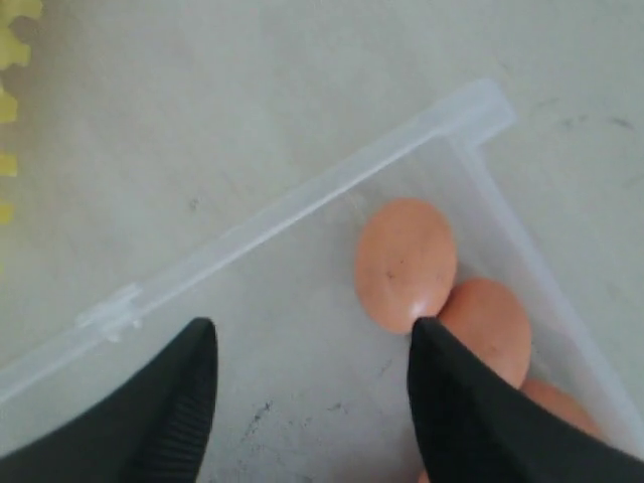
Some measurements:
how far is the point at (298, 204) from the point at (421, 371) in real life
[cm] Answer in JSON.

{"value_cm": 14}

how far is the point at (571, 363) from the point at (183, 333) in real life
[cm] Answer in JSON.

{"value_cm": 21}

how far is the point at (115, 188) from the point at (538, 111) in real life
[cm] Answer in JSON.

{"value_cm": 21}

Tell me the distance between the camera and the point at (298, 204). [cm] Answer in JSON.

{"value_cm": 24}

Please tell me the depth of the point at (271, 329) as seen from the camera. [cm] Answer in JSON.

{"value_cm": 24}

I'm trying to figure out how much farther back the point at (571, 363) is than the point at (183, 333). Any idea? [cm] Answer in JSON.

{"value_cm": 13}

